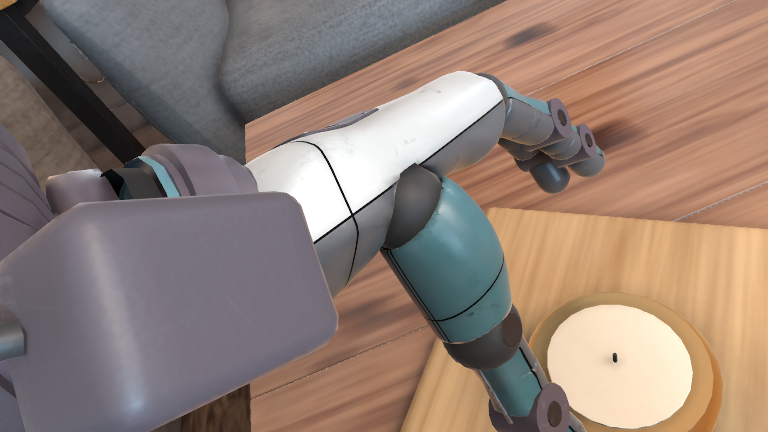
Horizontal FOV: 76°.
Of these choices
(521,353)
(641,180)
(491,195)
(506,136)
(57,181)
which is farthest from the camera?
(491,195)

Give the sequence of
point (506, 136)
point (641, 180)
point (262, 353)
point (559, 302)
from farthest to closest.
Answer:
1. point (641, 180)
2. point (559, 302)
3. point (506, 136)
4. point (262, 353)

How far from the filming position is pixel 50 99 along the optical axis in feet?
6.30

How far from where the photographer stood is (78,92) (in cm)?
110.7

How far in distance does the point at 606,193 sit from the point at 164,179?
433mm

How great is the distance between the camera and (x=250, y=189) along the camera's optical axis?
137 mm

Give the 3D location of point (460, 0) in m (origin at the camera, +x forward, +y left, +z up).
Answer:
(0.948, -0.148, 0.417)

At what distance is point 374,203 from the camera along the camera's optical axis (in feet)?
0.49

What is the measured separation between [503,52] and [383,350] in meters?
0.46

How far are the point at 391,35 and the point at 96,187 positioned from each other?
0.90 metres

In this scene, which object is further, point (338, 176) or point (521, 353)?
point (521, 353)

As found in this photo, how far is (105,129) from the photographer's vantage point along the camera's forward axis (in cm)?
117.6

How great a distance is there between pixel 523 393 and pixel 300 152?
12.2cm

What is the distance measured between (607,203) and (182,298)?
47.6 centimetres

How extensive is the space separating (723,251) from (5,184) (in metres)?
0.43

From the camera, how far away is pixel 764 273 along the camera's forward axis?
34.8cm

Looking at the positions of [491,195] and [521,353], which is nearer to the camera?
[521,353]

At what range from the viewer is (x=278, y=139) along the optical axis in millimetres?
752

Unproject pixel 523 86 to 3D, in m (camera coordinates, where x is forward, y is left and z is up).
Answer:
(0.621, -0.177, 0.164)

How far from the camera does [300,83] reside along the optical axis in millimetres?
993

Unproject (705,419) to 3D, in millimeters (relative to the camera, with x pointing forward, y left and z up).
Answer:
(266, -174, -110)

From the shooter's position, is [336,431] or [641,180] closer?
[336,431]

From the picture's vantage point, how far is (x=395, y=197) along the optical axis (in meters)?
0.16
